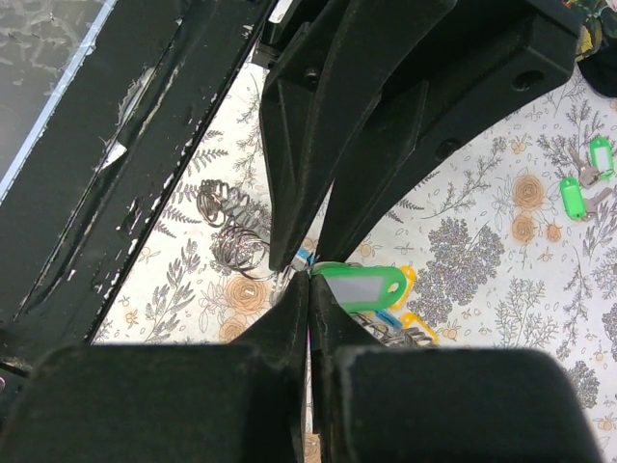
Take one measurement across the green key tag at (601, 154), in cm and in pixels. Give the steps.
Real size ~ 4.8 cm
Edge pixels: (600, 137), (604, 178)
Size in pixels = sqrt((604 - 600)**2 + (178 - 137)**2) = 41 px
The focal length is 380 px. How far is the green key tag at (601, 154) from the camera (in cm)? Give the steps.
Depth = focal length * real size / size in pixels = 380 * 4.8 / 41 = 44.5 cm
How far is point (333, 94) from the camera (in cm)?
11.3
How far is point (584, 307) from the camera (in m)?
0.430
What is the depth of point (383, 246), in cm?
39.4
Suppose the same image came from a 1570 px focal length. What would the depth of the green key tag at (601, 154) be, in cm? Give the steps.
Depth = focal length * real size / size in pixels = 1570 * 4.8 / 41 = 183.8 cm
